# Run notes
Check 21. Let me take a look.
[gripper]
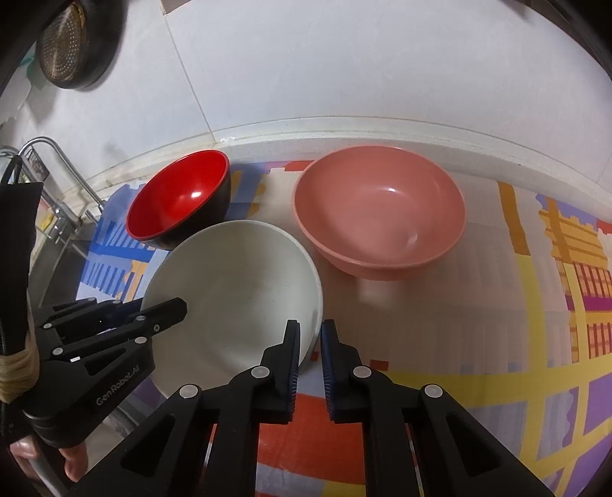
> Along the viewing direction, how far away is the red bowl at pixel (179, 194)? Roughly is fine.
Close to 229 mm.
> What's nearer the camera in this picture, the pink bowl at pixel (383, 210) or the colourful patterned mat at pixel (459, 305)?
It looks like the colourful patterned mat is nearer.
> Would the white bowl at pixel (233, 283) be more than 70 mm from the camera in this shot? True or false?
true
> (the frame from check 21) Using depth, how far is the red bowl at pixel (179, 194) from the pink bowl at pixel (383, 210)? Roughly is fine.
Roughly 215 mm.
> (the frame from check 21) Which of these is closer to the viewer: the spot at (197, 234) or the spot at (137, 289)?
That's the spot at (197, 234).
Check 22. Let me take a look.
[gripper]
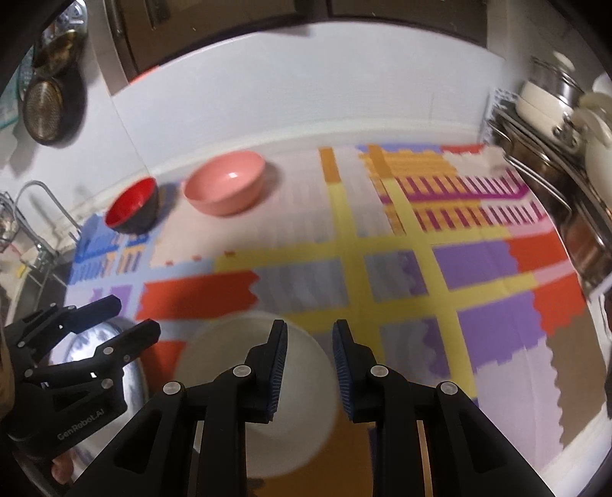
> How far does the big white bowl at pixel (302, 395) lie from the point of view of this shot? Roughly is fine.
About 169 mm.
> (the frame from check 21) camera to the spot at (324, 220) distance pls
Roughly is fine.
Around 185 mm.
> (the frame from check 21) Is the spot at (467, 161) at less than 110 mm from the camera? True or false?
false
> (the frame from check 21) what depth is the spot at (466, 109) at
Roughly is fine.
That's 161 mm.
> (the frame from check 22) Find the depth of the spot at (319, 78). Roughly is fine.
Roughly 291 mm from the viewpoint.
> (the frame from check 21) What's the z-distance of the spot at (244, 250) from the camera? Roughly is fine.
That's 157 mm.
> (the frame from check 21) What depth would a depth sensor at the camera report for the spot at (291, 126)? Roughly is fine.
Approximately 232 mm.
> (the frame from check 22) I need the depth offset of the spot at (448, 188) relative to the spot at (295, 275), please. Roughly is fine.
56 mm more distance.
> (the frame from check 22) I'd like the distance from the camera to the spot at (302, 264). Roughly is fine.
It's about 263 mm away.
